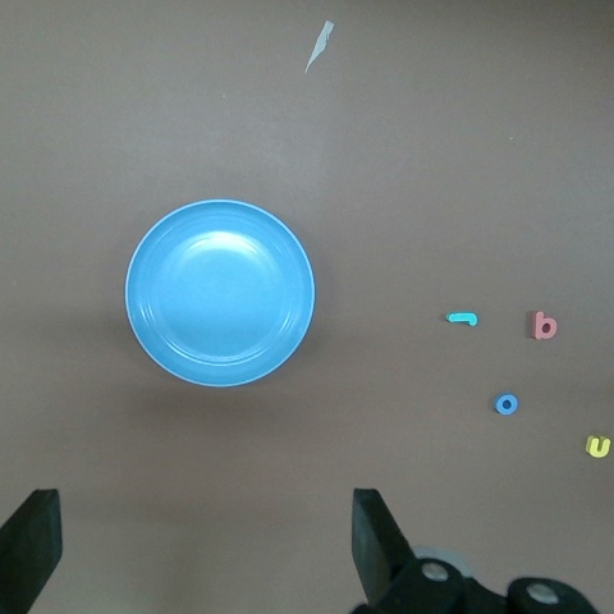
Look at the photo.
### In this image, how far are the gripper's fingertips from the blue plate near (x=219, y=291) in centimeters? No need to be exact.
The distance separating the blue plate near (x=219, y=291) from the fingertips is 38 cm.

